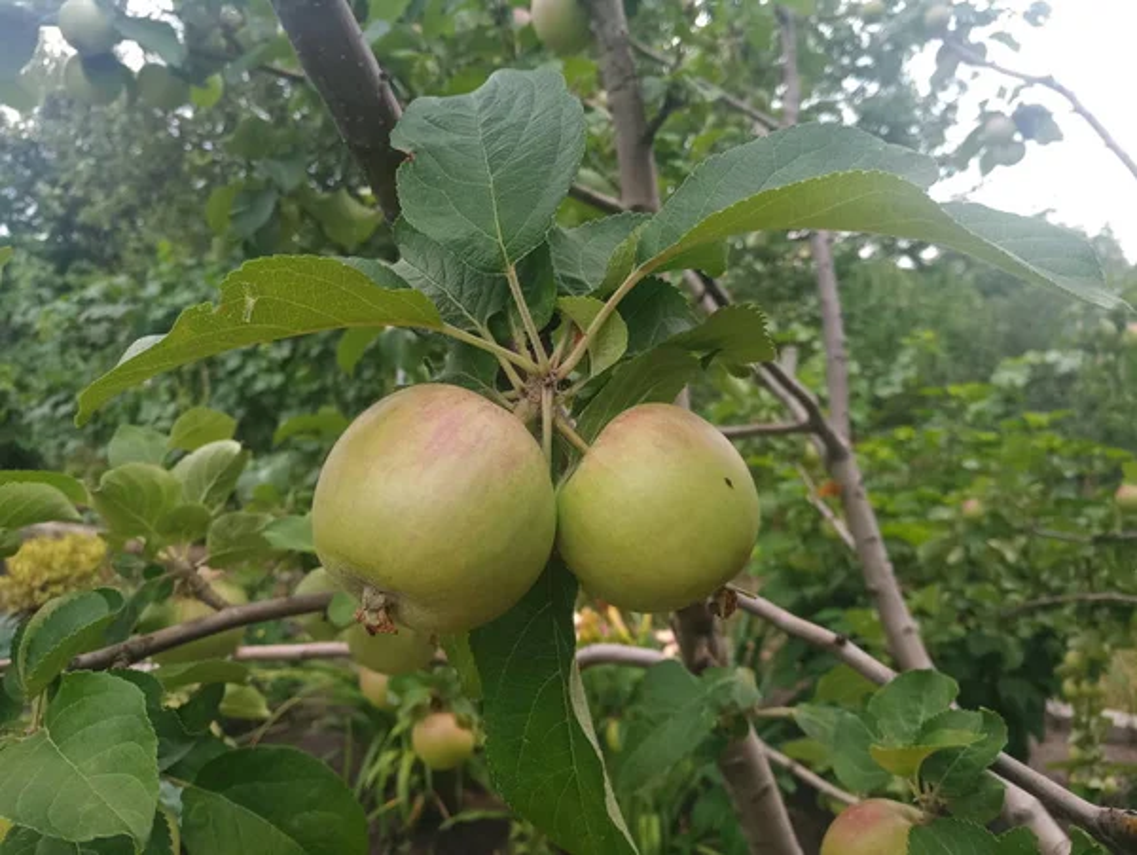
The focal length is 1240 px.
Of the two, the green apple located at x=434, y=509 and the spot at pixel x=529, y=400, the farther is the spot at pixel x=529, y=400.
Relative to the camera, the spot at pixel x=650, y=598 sits at a depth of 32.1 cm.
Measured from the camera, the spot at pixel x=455, y=459 is 30.5 cm away.
